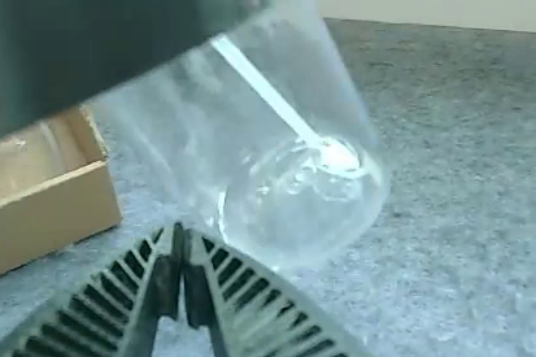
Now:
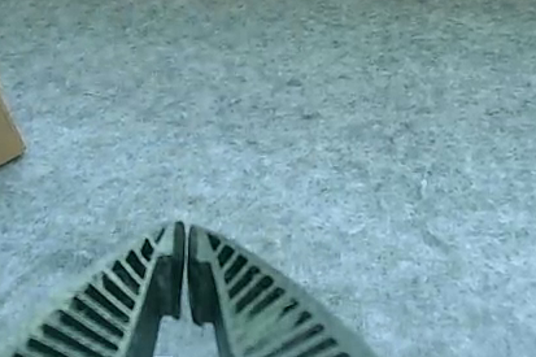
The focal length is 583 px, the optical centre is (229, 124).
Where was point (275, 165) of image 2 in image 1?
[363, 261]
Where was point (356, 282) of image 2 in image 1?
out of view
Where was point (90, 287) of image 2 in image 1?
on the gripper
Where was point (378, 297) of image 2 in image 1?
out of view
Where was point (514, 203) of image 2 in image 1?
out of view
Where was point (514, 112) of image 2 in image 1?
out of view
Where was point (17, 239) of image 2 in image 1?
hidden
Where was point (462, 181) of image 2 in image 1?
out of view
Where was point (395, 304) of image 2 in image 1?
out of view
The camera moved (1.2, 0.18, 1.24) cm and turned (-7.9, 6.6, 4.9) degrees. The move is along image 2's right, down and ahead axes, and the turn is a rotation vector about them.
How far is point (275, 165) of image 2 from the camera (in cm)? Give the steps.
In image 1: (363, 261)
Lens distortion: small
Corrected for the turn = (363, 261) rotated by (7.9, -6.6, -4.9) degrees = (299, 168)
Disparity in x = 299 − 275 = 24 px
Pixels from centre = 299 − 229 = 70 px
Depth = (focal length × move right − pixels from centre × move ahead) / disparity = (583 × 1.2 − 70 × 1.24) / 24 = (699.6 − 86.8) / 24 = 612.8 / 24 = 25.5 cm
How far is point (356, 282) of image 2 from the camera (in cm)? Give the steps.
In image 1: out of view, so can't triangulate
Depth ≈ 21.9 cm
